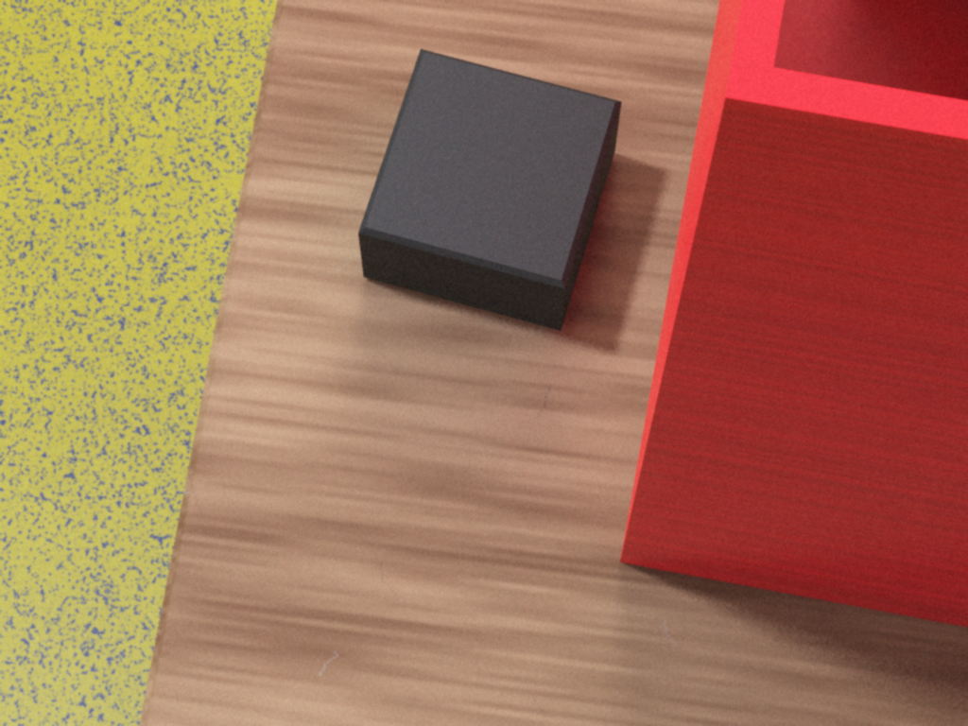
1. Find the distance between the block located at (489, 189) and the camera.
~48.6 cm
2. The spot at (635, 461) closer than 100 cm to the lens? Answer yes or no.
yes
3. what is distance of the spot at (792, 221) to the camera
~30.9 cm
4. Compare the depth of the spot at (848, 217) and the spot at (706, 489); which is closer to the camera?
the spot at (848, 217)
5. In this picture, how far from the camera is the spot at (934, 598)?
~46.6 cm
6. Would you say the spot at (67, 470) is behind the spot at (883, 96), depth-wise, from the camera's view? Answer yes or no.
yes
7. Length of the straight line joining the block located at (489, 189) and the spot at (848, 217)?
~18.8 cm
